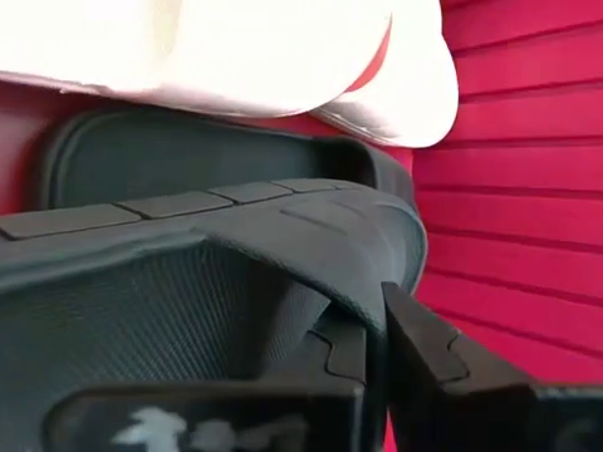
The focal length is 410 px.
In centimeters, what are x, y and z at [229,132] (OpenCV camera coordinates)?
(-2.9, -3.9, 17.0)

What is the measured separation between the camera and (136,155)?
146 millimetres

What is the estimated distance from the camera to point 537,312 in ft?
0.847

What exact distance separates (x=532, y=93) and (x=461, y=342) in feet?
0.750

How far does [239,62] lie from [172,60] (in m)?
0.021

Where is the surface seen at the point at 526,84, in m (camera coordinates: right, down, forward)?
(0.138, -0.087, 0.238)

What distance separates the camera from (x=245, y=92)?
0.435 ft

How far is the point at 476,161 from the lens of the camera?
26.8 cm

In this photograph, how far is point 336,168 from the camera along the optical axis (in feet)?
0.663

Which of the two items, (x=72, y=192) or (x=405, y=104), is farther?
(x=405, y=104)

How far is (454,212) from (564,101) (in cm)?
9.7

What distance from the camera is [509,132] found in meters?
0.250

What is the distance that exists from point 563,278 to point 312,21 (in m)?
0.217

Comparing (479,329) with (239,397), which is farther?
(479,329)

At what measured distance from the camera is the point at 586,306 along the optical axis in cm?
23.8

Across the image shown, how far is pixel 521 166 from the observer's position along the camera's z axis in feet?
0.814

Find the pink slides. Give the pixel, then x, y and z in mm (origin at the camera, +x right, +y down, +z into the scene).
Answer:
[240, 50], at (-18, -53, 123)

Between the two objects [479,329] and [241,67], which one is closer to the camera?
[241,67]
